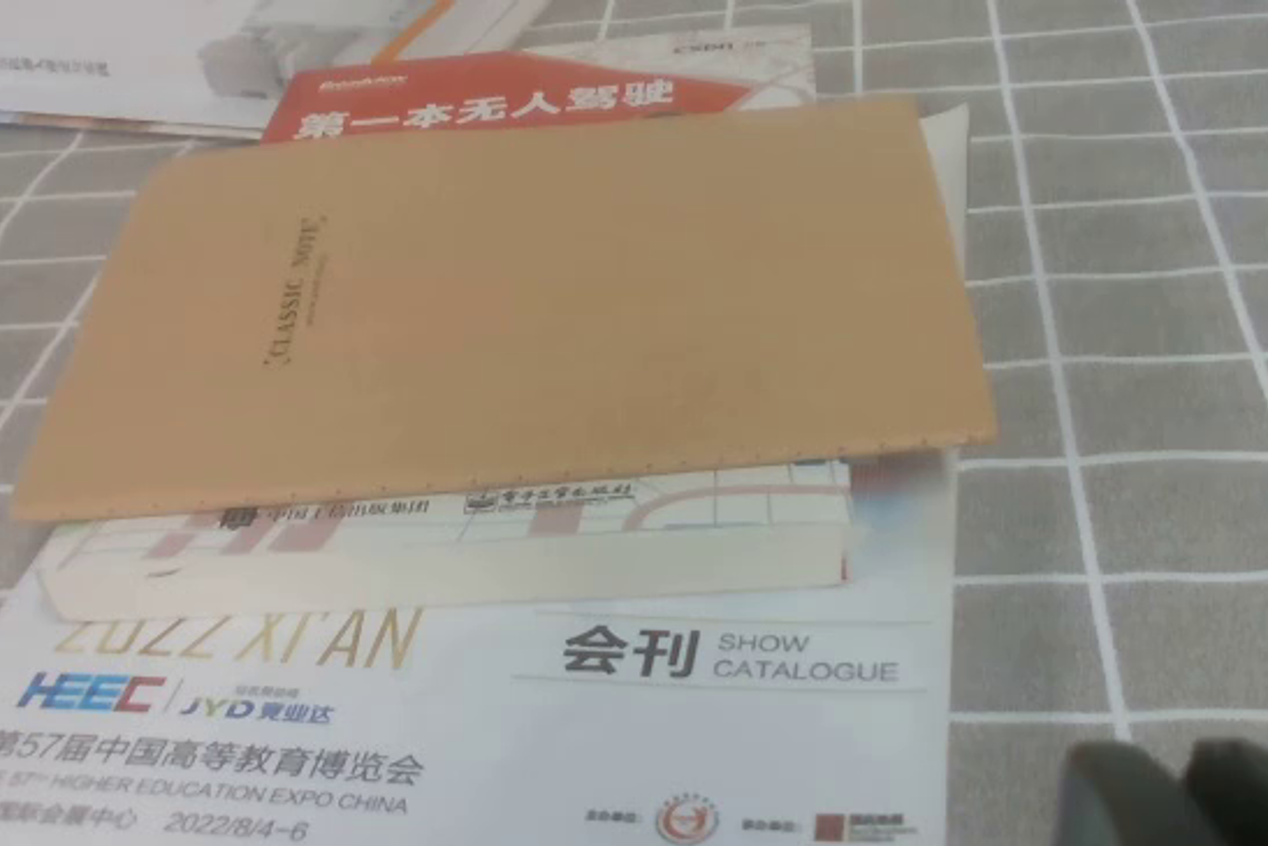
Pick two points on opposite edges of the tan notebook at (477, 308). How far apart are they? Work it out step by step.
Real size ~ 20.3 cm
Edges: (76, 339), (959, 271)
Size in the image = sqrt((959 - 76)**2 + (339 - 271)**2) = 886 px
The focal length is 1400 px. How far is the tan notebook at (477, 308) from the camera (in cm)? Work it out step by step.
Distance = focal length * real size / size in the image = 1400 * 20.3 / 886 = 32.1 cm
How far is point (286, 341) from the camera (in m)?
0.32
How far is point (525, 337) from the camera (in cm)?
31.2
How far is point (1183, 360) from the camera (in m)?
0.34
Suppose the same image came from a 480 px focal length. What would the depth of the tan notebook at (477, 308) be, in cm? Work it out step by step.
Distance = focal length * real size / size in the image = 480 * 20.3 / 886 = 11.0 cm
